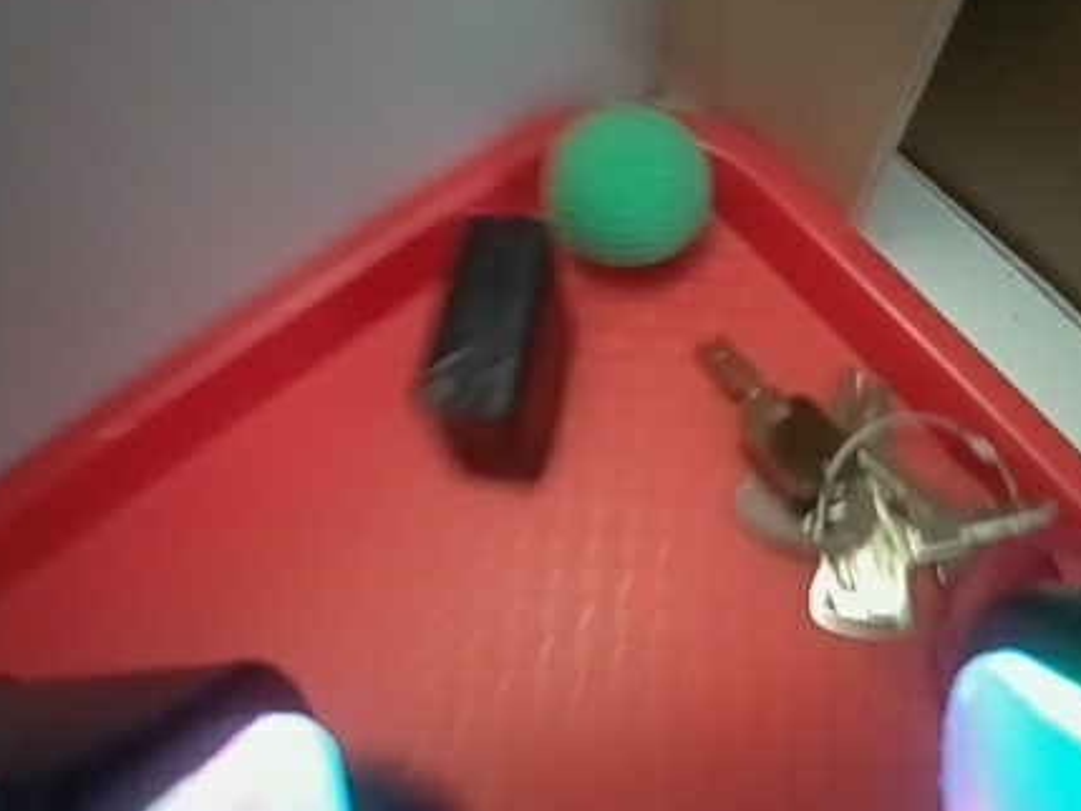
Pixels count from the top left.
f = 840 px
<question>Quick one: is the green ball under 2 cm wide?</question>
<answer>no</answer>
